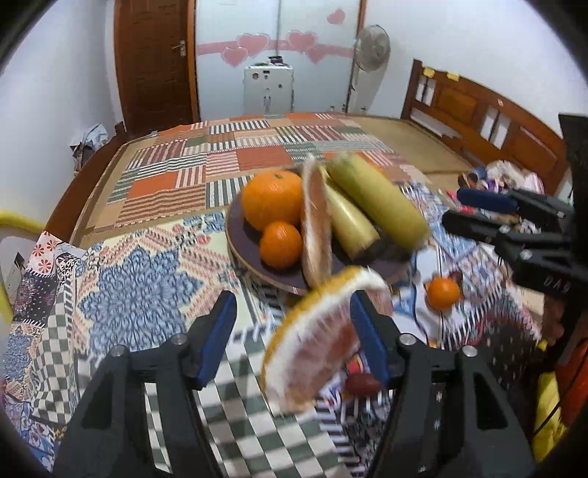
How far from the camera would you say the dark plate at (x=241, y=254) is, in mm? Approximately 185 mm
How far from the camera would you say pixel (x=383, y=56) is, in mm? Approximately 1237 mm
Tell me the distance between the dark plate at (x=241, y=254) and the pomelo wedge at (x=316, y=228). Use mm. Approximately 67 mm
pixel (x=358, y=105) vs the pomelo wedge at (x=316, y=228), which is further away Pixel (x=358, y=105)
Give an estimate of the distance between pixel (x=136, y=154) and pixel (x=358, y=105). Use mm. Approximately 1925 mm
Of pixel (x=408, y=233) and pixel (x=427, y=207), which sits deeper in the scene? Pixel (x=427, y=207)
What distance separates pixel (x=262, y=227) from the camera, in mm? Approximately 200 mm
